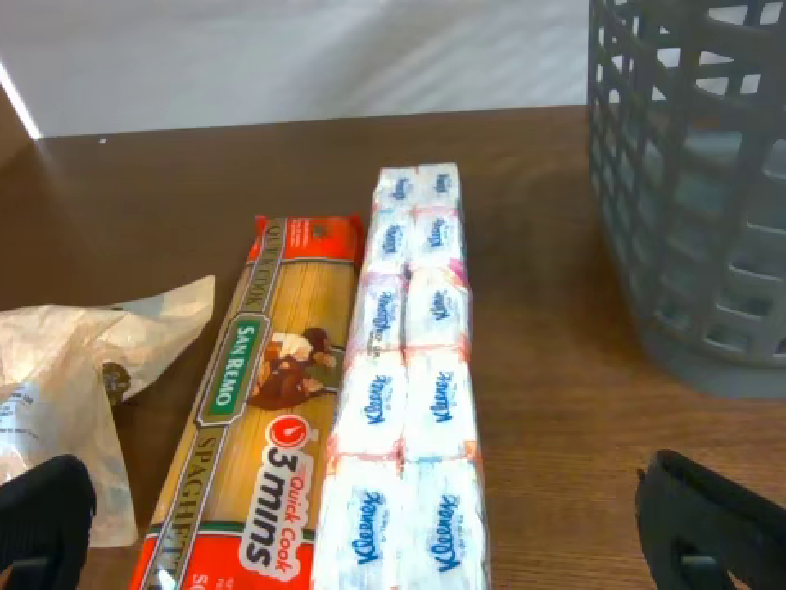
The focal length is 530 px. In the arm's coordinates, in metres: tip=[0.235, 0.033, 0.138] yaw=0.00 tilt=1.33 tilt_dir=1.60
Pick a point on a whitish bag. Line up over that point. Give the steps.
Whitish bag: pixel (69, 358)
Where the gripper would land: below the picture
Gap right in the picture ≈ -0.175 m
Gap up in the picture ≈ 0.140 m
Picture right, in the arm's axes = (cos(yaw), sin(yaw)) = (cos(0.00), sin(0.00)) = (1.000, 0.000)
Picture up, in the arm's axes = (-sin(yaw), cos(yaw)) = (0.000, 1.000)
Move = gap right * picture right + gap up * picture up = -0.175 * (1.000, 0.000) + 0.140 * (0.000, 1.000) = (-0.175, 0.140) m
Goal = tip + move = (0.235, 0.033) + (-0.175, 0.140) = (0.060, 0.173) m
Length of the move = sqrt((-0.175)^2 + 0.140^2) = 0.224 m
Lined up before the move (within 0.02 m)? 0.224 >= 0.02, so no
